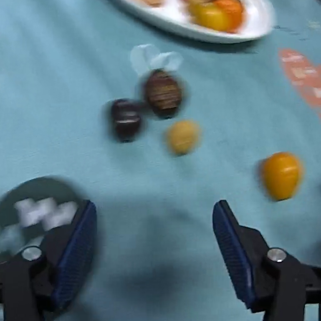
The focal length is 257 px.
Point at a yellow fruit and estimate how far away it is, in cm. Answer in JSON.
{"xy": [184, 136], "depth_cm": 19.4}
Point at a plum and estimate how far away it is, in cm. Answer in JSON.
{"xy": [126, 120], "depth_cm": 18.7}
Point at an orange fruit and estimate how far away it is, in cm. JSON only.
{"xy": [281, 175], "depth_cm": 19.9}
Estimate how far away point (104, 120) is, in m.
0.201
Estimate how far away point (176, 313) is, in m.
0.148
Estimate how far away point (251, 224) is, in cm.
19.5
